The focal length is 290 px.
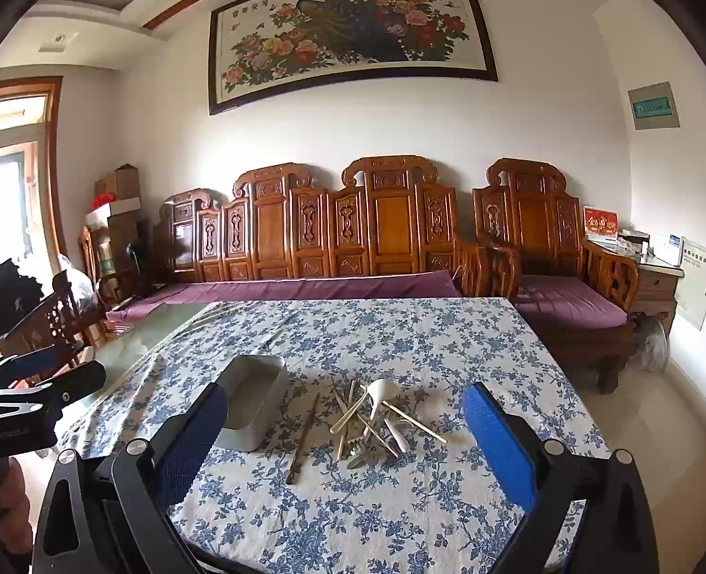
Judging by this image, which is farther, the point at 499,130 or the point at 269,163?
the point at 269,163

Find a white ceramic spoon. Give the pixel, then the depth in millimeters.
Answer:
(381, 394), 458 millimeters

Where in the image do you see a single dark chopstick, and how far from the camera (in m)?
(305, 439), 0.406 m

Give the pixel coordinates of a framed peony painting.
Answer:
[348, 40]

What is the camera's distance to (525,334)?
642 millimetres

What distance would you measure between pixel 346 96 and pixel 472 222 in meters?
1.018

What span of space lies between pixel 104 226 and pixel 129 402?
1735mm

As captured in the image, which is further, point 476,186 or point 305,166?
point 305,166

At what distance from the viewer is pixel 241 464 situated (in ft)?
1.159

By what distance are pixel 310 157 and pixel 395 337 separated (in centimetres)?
128.1

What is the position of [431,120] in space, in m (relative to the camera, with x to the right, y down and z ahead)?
(0.438, -0.931, 1.378)

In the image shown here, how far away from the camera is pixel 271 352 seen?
2.198ft

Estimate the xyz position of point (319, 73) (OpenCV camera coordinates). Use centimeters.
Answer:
(-18.4, -126.2, 135.5)

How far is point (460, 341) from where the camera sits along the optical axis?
64.9 cm

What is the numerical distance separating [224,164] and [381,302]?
146.1 cm

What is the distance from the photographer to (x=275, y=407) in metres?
0.464

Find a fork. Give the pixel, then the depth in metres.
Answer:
(355, 446), 0.385 metres

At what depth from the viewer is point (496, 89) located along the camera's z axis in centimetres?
122.7

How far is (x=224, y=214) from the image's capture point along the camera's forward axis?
168.8 cm

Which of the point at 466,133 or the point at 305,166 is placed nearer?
the point at 466,133

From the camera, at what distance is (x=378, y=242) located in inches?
60.35
